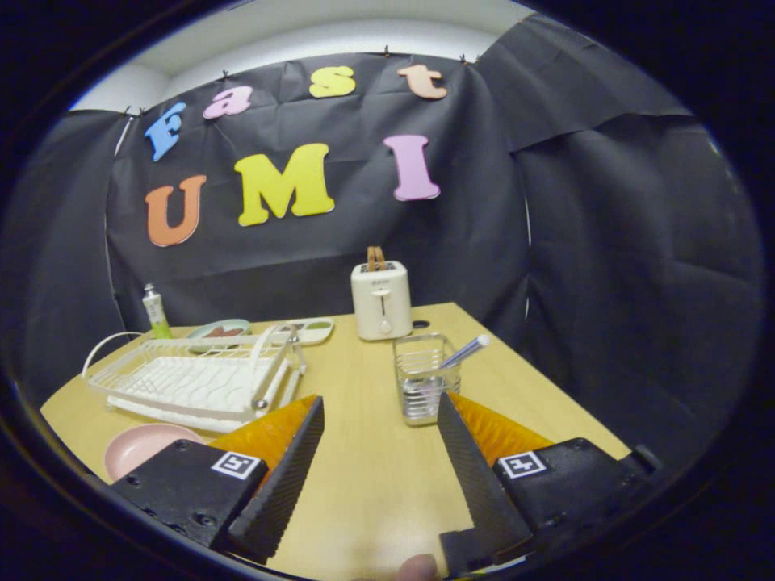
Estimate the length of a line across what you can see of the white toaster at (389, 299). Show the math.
Real size ≈ 11.8 cm
Edges: (354, 304), (410, 297)
Size in the image = √((410 − 354)² + (304 − 297)²) = 56 px
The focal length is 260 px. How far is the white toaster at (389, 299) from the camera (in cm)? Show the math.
Distance = focal length × real size ÷ size in the image = 260 × 11.8 ÷ 56 = 54.8 cm
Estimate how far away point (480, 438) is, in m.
0.090
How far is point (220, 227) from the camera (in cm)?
75.5
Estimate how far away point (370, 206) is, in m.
0.816
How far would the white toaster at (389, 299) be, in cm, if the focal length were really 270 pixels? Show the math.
Distance = focal length × real size ÷ size in the image = 270 × 11.8 ÷ 56 = 56.9 cm
